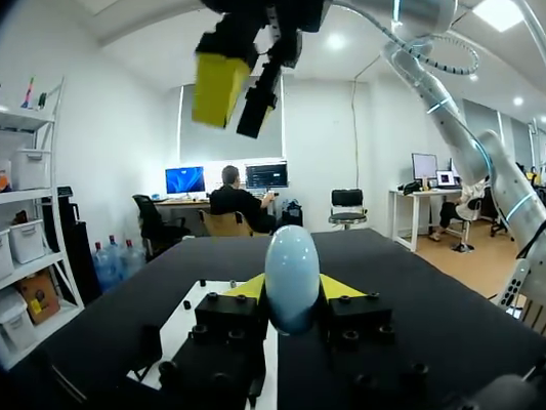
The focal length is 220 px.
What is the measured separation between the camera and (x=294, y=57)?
166 millimetres

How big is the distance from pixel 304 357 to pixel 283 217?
2.446 metres

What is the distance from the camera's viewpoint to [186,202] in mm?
2317

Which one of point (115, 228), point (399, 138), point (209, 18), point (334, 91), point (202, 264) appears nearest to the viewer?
point (202, 264)

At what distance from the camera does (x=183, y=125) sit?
9.233 feet

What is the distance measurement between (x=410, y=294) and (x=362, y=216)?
168.5cm

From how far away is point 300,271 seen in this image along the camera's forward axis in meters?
0.092

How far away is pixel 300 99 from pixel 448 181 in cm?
227.7

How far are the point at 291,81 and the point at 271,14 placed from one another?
3.017 m

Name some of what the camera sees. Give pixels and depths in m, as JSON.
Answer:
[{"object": "closed case", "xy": [292, 265], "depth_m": 0.094}]

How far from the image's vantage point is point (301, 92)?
2.670 metres

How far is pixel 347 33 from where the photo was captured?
160.2cm

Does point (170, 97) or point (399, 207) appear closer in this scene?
point (399, 207)

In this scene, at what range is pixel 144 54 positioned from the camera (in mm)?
1701

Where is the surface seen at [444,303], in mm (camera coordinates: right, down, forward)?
(254, 157, 225)

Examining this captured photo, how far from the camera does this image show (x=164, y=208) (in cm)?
265.6

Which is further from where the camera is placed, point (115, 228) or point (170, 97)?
point (170, 97)

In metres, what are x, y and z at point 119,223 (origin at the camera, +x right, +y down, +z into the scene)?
(-1.755, 0.235, 1.996)
